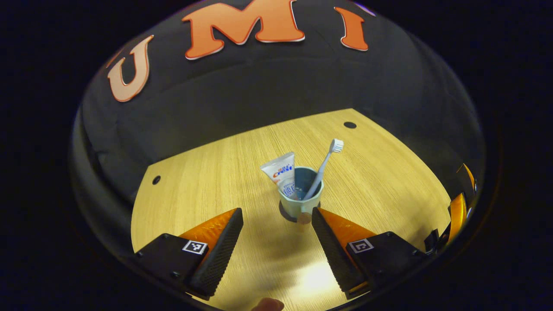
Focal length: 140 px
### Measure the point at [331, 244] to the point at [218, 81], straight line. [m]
About 0.482 metres

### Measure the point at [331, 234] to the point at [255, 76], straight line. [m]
About 0.452 metres

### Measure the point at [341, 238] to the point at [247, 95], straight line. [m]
About 0.451 metres

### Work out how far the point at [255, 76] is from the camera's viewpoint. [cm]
About 35.2 centimetres

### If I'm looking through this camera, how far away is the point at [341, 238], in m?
About 0.075 metres

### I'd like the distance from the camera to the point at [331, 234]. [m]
About 0.084 metres

